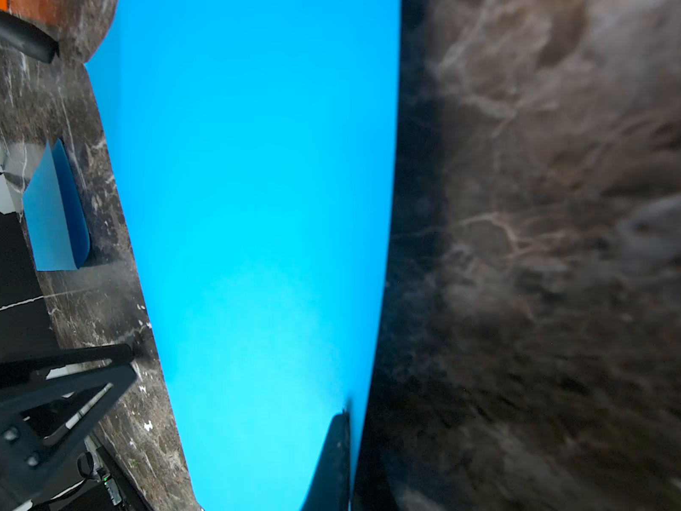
<question>How far is the blue paper at (248, 110) in front of your fingers, counting only the direction they point, in millimeters?</question>
<answer>40 millimetres</answer>
<question>In the camera's picture, would you move the gripper up or down to point at the blue paper at (248, 110)?</question>
<answer>Up</answer>
<question>How far left or right should I steer the arm to line up with the blue paper at (248, 110), in millimeters?</question>
<answer>Left: 32 millimetres</answer>
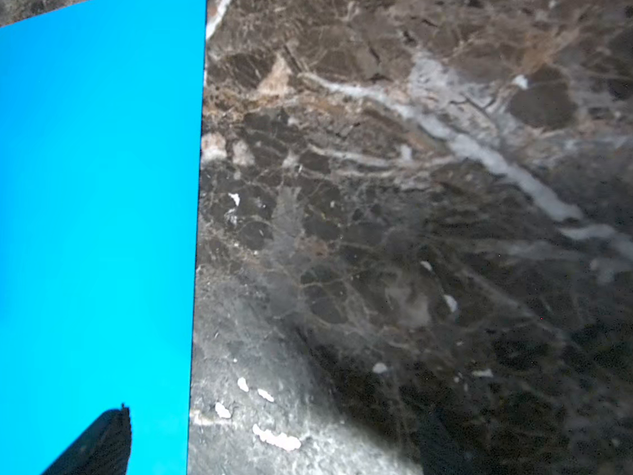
<question>How far is the blue paper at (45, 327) in front of your fingers, counting only the direction they point, in millimeters?</question>
<answer>70 millimetres</answer>
<question>How far left or right should I steer the arm to line up with the blue paper, in millimeters?</question>
<answer>Left: 106 millimetres</answer>
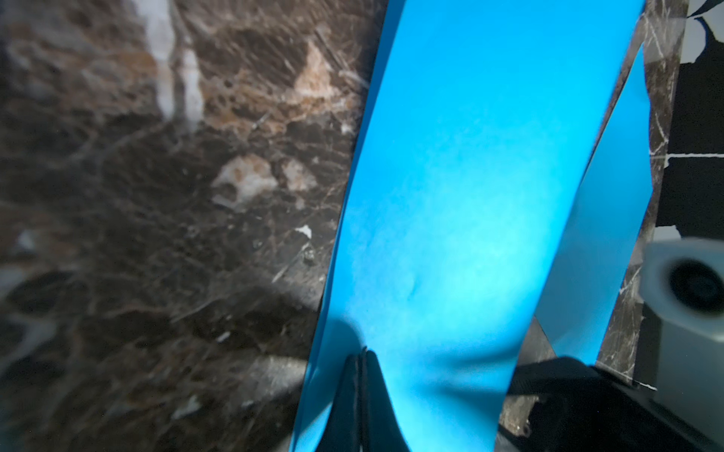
<question>How far is the blue paper at (496, 79) in front of your fingers, counting only the direction they point, in millimeters?</question>
<answer>39 millimetres</answer>
<question>How far left or right should I steer the arm to line up with the blue paper at (496, 79), in millimeters?</question>
<answer>Right: 50 millimetres</answer>
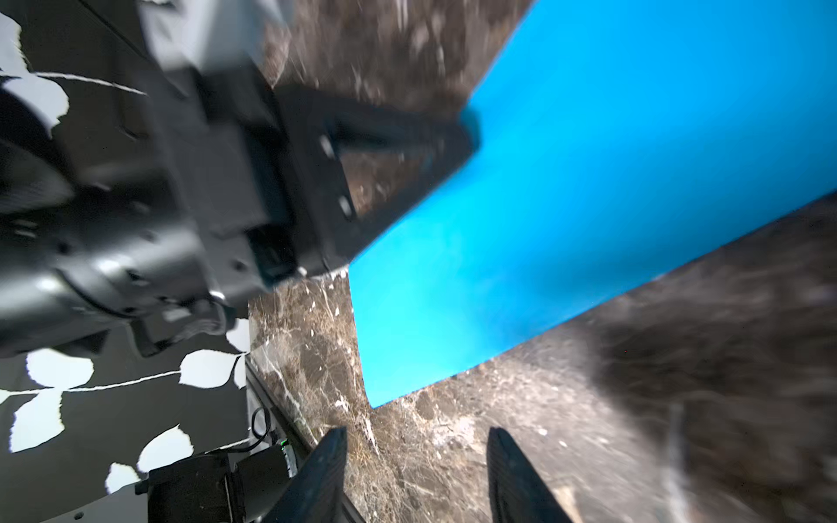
<question>How far is the blue paper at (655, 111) in front of your fingers, counting only the direction they point, in millimeters?</question>
<answer>39 millimetres</answer>
<question>How far left or right should I steer the arm to line up with the blue paper, in millimeters?</question>
<answer>Right: 73 millimetres</answer>
